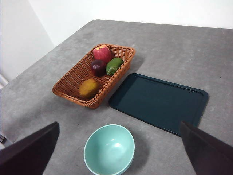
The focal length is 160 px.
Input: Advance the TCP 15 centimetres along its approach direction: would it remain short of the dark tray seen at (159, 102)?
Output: Yes.
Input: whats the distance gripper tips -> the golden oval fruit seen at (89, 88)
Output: 42.9 centimetres.
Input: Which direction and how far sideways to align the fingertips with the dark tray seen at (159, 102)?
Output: Right: 12.0 centimetres.
